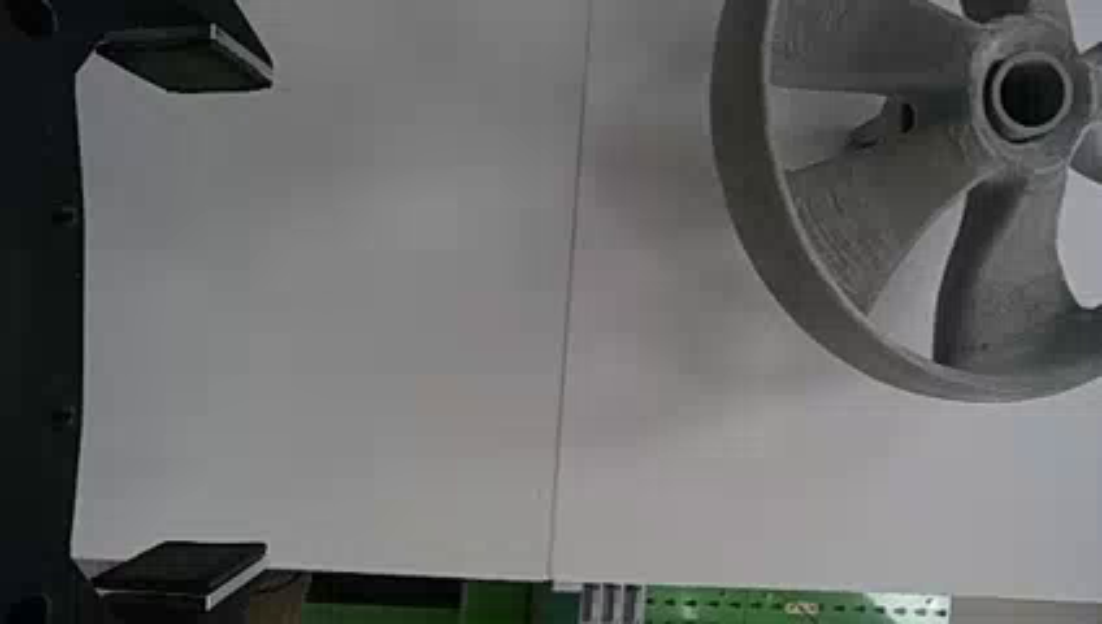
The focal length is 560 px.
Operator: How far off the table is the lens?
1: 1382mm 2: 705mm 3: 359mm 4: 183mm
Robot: 3: 359mm
